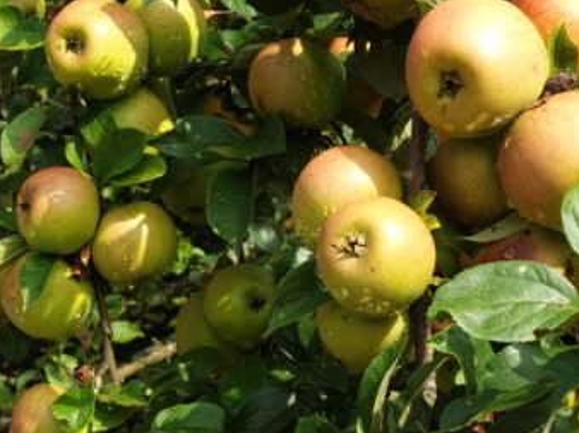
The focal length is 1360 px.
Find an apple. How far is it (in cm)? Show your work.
Position in the image: (473, 65)
Edges: (425, 122), (521, 12)
Apparent span = sqrt((521 - 425)^2 + (122 - 12)^2) = 146 px
Real span: about 7.2 cm
Distance from the camera = focal length * real span / apparent span = 1360 * 7.2 / 146 = 67.1 cm
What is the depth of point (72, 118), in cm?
91.9
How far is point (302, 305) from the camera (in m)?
0.767
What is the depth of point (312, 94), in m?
0.842
